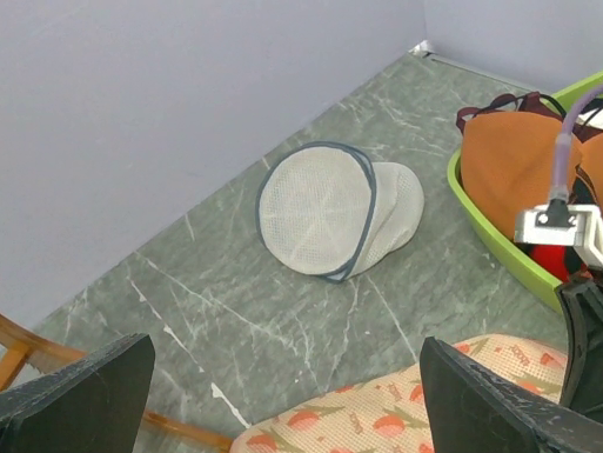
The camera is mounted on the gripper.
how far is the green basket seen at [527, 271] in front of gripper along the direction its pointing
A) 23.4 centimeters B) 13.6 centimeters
A
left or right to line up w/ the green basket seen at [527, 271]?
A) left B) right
B
